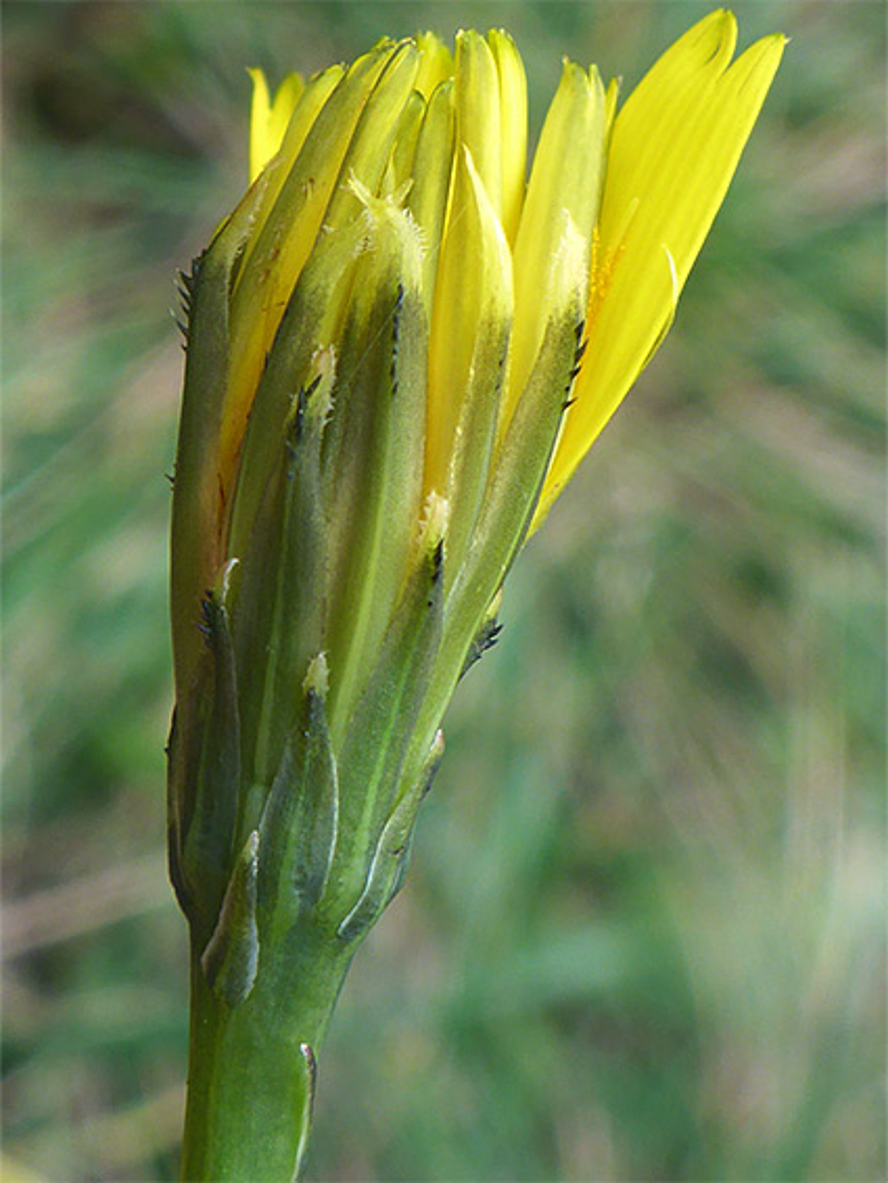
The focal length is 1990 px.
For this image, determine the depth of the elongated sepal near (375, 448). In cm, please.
It's roughly 4.7 cm from the lens.

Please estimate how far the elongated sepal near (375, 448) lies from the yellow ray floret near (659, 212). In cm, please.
It's about 0.9 cm.

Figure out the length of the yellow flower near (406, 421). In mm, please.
around 23 mm

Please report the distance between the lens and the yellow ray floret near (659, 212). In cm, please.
4.8 cm from the camera.

